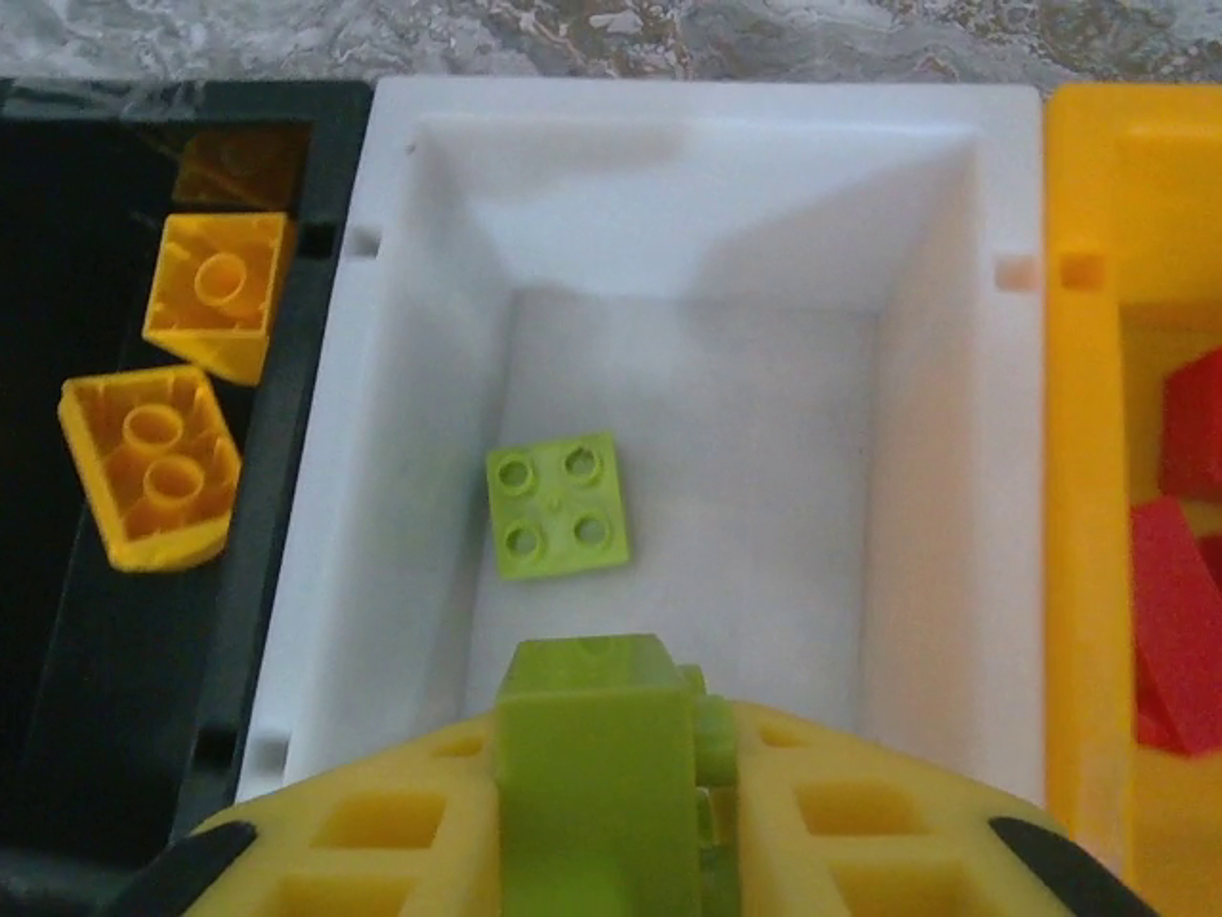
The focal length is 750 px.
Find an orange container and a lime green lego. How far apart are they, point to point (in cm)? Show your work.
Orange container: pixel (1085, 478), depth ≈ 11.0 cm
Lime green lego: pixel (592, 801), depth ≈ 7.0 cm
Offset in the image plane ≈ 7.8 cm
Depth offset = 11.0 − 7.0 = 4.0 cm
Total distance = √(offset in the image plane² + depth offset²) = √(7.8² + 4.0²) = 8.8 cm
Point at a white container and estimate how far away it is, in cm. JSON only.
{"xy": [440, 170], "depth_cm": 14.6}
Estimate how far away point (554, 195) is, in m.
0.156
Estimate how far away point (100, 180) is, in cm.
17.1
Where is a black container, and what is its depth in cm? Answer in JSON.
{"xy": [75, 631], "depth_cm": 20.8}
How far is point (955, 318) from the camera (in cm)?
13.1
